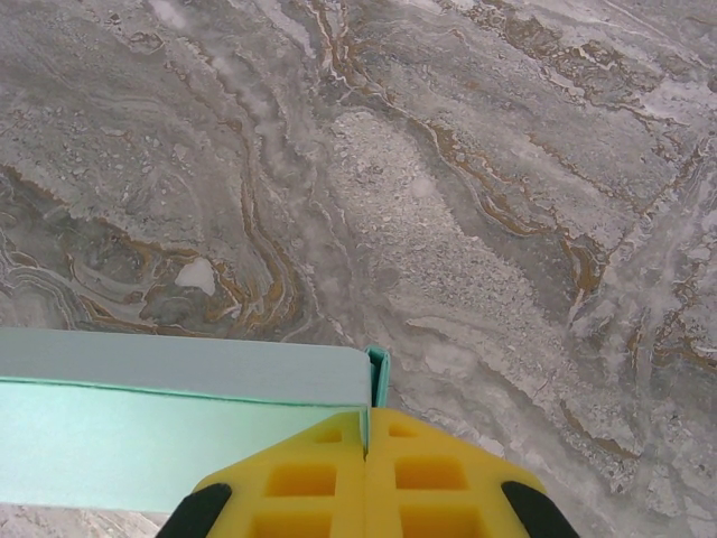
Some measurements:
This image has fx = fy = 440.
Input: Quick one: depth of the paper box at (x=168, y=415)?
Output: The z-distance from the camera to the paper box at (x=168, y=415) is 9.7 centimetres.
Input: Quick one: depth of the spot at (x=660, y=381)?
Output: The z-distance from the camera to the spot at (x=660, y=381) is 20.6 centimetres.
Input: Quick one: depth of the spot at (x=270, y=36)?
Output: The z-distance from the camera to the spot at (x=270, y=36) is 27.1 centimetres.
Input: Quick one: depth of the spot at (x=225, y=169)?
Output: The z-distance from the camera to the spot at (x=225, y=169) is 24.3 centimetres.
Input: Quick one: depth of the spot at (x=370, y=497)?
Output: The z-distance from the camera to the spot at (x=370, y=497) is 6.1 centimetres.
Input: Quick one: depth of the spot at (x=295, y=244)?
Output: The z-distance from the camera to the spot at (x=295, y=244) is 22.9 centimetres.
